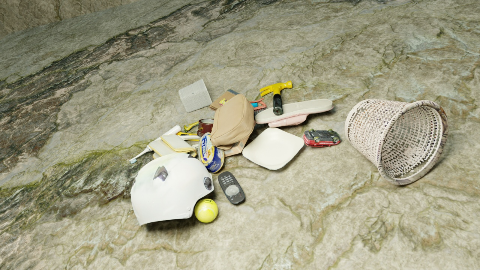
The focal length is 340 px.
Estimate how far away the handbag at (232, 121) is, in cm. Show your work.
Edges: (231, 98), (231, 147)
True size across the line of sight ≈ 16.2 cm
Size in pixels = 147 - 98 = 49 px
Distance from the camera = focal length × true size / size in pixels = 340 × 16.2 / 49 = 112.4 cm
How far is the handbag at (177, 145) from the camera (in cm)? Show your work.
Edges: (148, 147), (195, 147)
True size across the line of sight ≈ 16.3 cm
Size in pixels = 195 - 148 = 47 px
Distance from the camera = focal length × true size / size in pixels = 340 × 16.3 / 47 = 117.9 cm
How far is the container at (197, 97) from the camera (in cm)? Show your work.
Edges: (181, 101), (207, 90)
True size across the line of sight ≈ 11.6 cm
Size in pixels = √((207 - 181)² + (101 - 90)²) = 28 px
Distance from the camera = focal length × true size / size in pixels = 340 × 11.6 / 28 = 140.9 cm
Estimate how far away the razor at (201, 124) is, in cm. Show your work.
Edges: (183, 126), (212, 126)
True size across the line of sight ≈ 11.0 cm
Size in pixels = 212 - 183 = 29 px
Distance from the camera = focal length × true size / size in pixels = 340 × 11.0 / 29 = 129.0 cm
